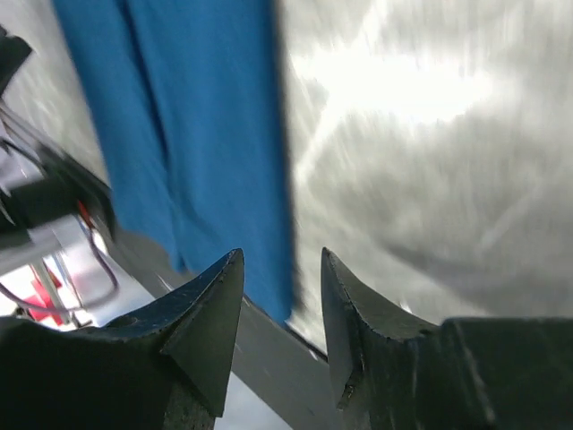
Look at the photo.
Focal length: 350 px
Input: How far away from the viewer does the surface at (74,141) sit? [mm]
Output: 397
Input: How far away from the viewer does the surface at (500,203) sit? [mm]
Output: 115
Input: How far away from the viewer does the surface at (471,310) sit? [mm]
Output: 139
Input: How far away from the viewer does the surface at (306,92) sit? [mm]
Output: 149
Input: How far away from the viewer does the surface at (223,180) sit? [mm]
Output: 209
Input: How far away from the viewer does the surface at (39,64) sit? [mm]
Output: 369
